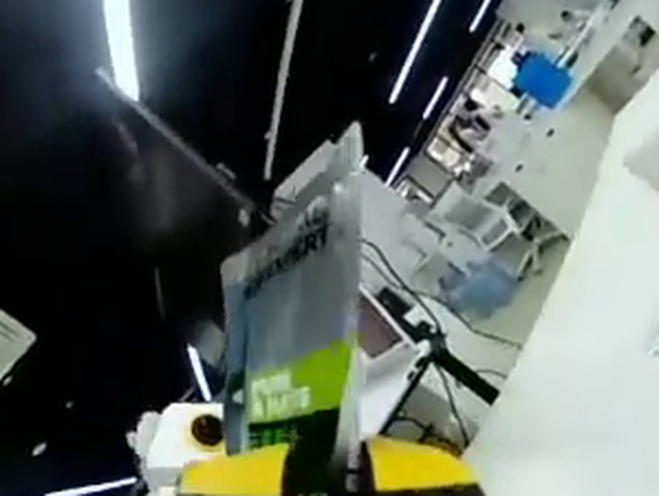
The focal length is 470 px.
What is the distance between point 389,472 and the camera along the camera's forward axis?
0.304 feet

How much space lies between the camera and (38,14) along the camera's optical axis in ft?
5.068

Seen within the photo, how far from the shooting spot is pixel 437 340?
721 mm

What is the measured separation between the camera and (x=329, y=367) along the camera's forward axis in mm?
113

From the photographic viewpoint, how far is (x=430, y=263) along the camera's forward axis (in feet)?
13.511

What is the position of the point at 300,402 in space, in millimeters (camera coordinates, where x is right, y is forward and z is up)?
(-8, 120, -42)

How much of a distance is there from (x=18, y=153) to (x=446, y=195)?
10.017ft

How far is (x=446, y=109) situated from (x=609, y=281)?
16.850 ft

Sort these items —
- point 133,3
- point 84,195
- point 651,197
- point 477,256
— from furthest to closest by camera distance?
point 477,256 > point 84,195 > point 133,3 > point 651,197

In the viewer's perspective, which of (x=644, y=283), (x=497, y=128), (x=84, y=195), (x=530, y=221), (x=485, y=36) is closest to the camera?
(x=644, y=283)

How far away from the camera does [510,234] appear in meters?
3.356

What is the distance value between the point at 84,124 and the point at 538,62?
276.9 cm

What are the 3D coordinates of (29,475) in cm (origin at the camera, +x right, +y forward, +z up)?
(-323.7, 379.6, -248.2)

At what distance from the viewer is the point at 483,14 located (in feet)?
15.941

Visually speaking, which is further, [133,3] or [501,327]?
[501,327]

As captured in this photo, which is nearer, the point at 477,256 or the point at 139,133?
the point at 139,133

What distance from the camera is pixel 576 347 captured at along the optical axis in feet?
1.666

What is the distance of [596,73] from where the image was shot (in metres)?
2.572

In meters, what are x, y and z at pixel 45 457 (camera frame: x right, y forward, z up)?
(-3.063, 3.940, -2.282)

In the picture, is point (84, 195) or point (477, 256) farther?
point (477, 256)

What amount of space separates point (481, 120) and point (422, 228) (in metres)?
1.862

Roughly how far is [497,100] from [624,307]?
5.060 metres

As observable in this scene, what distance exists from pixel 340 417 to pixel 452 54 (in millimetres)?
5798
